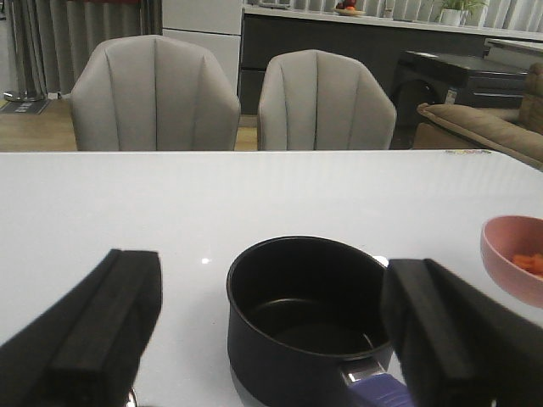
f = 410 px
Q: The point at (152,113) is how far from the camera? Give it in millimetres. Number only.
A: 1234
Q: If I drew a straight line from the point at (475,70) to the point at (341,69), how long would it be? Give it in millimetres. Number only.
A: 775
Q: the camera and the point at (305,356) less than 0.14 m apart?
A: No.
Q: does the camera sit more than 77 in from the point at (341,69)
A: No.
